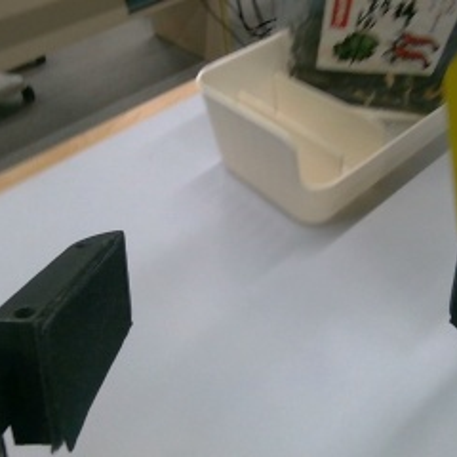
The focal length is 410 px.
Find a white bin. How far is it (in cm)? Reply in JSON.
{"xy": [311, 147], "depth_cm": 31.9}
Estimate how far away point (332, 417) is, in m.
0.240
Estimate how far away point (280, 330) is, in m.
0.280
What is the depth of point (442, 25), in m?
0.314
